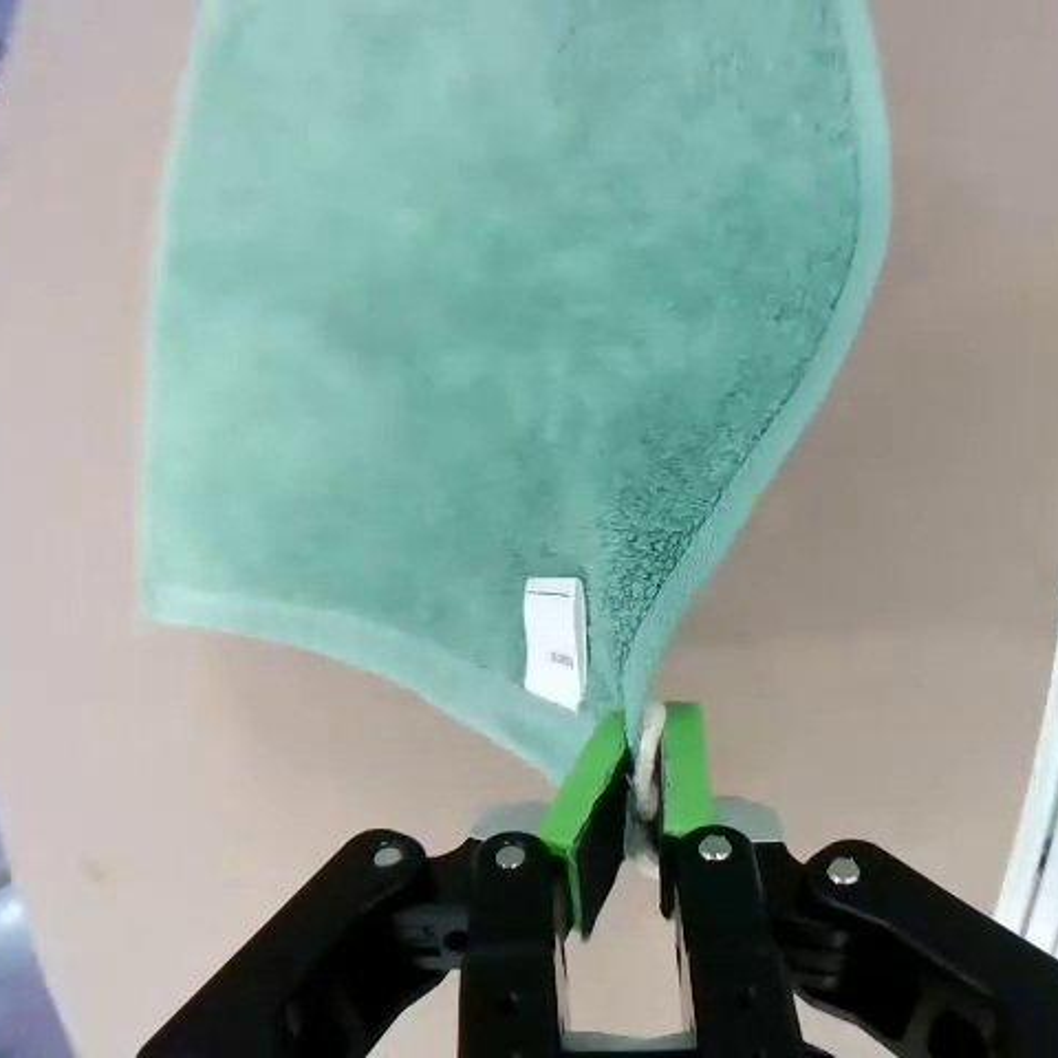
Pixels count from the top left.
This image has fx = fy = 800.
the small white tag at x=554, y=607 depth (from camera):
29.8 cm.
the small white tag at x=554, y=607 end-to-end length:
4.9 cm.
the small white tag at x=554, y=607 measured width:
2.2 cm.
